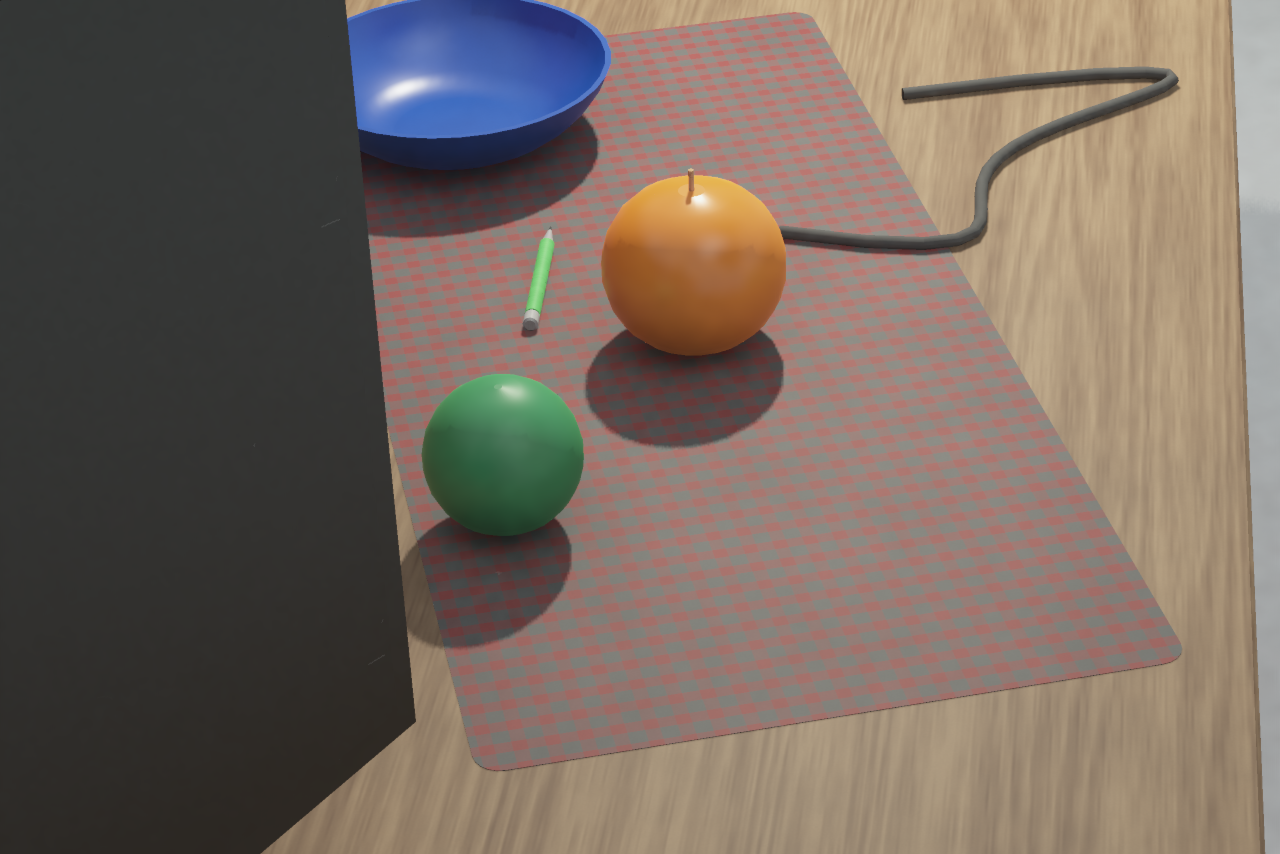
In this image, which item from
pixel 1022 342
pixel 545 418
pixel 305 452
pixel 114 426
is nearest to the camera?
pixel 114 426

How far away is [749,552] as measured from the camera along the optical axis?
1.26 meters

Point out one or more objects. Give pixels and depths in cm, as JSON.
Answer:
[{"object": "bowl", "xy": [470, 79], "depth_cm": 161.0}]

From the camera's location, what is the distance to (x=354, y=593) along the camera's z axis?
97.4 centimetres

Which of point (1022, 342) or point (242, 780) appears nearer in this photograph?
point (242, 780)

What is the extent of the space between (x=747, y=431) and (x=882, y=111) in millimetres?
303

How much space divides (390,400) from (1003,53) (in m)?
0.44

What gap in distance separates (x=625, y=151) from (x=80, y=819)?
2.373 ft

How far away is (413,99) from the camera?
1.60m

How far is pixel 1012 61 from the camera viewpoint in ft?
5.32

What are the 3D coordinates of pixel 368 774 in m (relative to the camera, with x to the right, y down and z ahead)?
(-0.102, 0.130, 1.153)

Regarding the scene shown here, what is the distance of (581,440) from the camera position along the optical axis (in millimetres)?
1264

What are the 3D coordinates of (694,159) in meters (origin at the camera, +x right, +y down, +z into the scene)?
(0.027, -0.134, 1.543)

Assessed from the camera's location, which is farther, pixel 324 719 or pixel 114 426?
pixel 324 719

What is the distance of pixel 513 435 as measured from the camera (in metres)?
1.24

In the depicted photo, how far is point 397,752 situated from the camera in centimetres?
116.3

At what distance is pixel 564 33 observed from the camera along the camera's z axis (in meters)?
1.60

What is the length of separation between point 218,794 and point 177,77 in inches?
9.31
